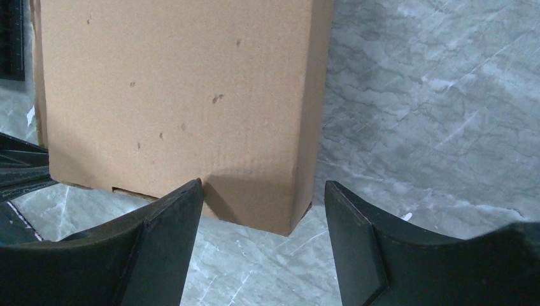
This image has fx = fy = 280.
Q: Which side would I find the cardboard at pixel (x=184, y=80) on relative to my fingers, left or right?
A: Left, that's it.
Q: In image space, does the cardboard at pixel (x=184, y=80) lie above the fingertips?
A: Yes.
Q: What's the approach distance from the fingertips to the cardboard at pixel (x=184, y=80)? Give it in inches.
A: 1.7 inches forward.
